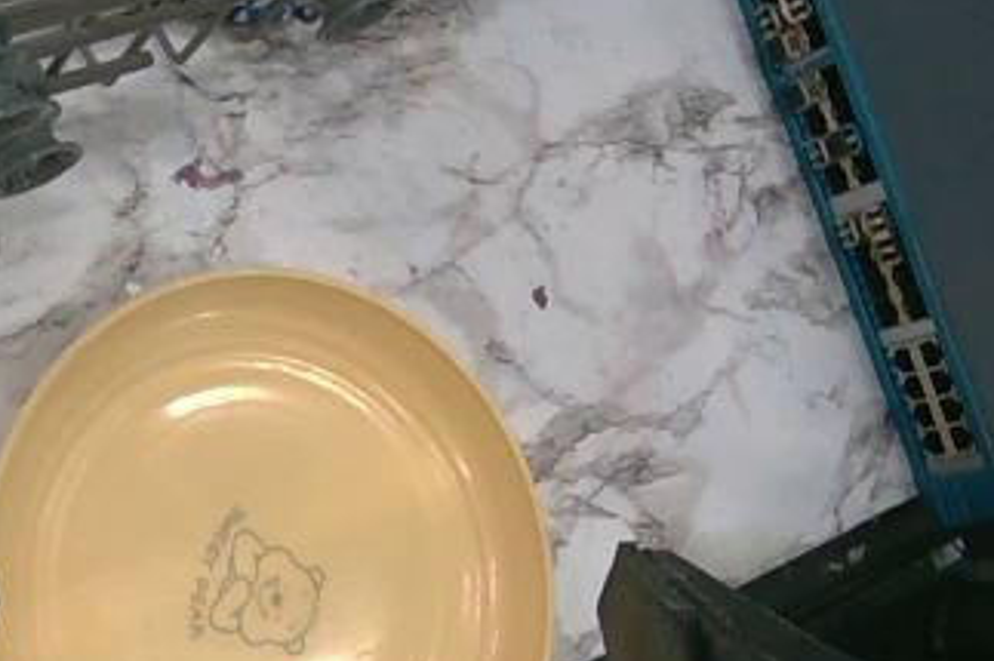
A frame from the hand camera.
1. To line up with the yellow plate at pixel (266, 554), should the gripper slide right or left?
Left.
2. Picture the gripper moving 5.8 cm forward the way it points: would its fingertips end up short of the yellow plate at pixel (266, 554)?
Yep.
